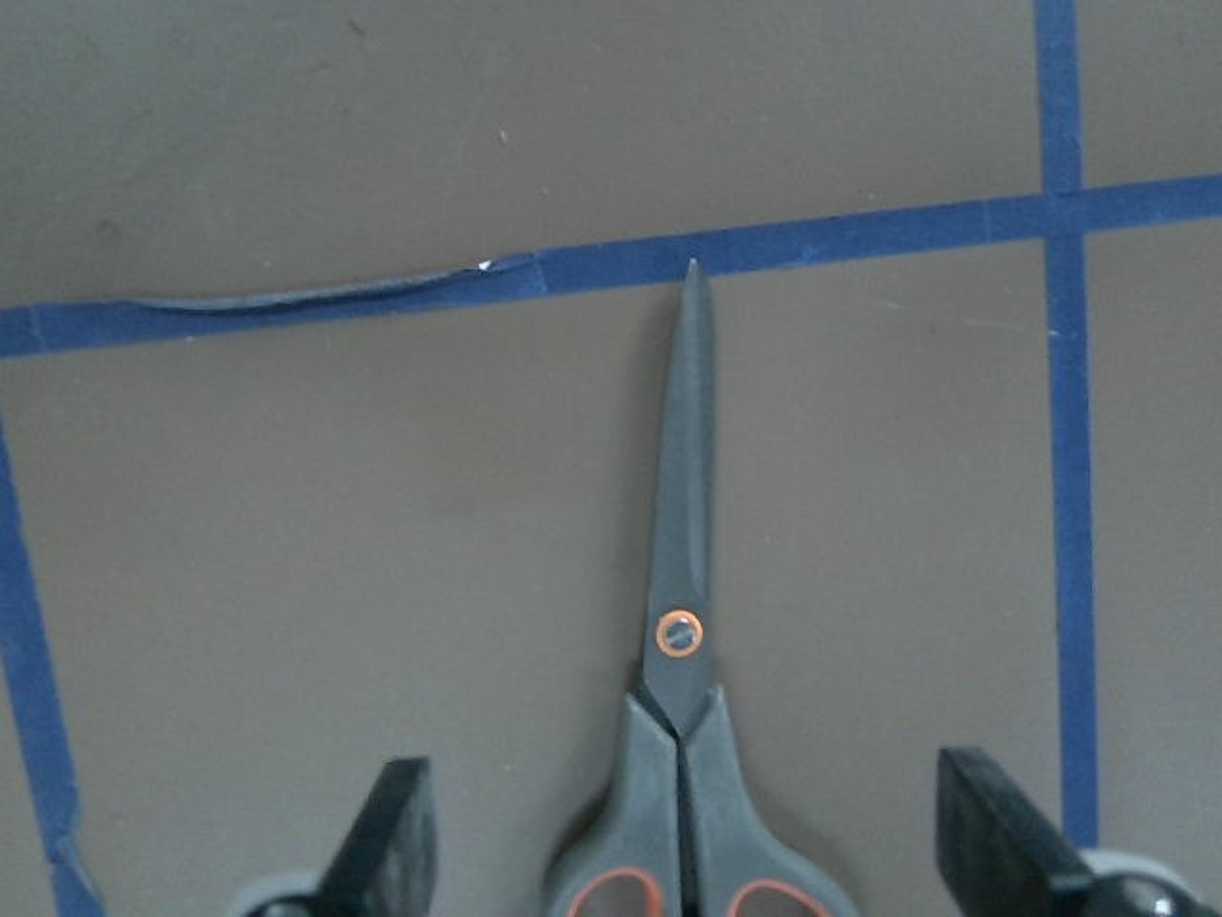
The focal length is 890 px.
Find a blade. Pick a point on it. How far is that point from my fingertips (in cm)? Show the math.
Where the fingertips would meet: pixel (680, 778), depth ≈ 16.0 cm
Blade: pixel (676, 682), depth ≈ 20.1 cm
Ahead = object depth − fingertip depth = 20.1 − 16.0 = 4.1 cm
Right of the fingertips ≈ 0.2 cm
Down from the fingertips ≈ -0.7 cm
Distance = √(ahead² + right² + down²) = √(4.1² + 0.2² + (-0.7)²) = 4.2 cm
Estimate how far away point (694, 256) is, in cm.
19.5
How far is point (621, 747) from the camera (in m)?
0.205
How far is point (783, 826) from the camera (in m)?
0.215
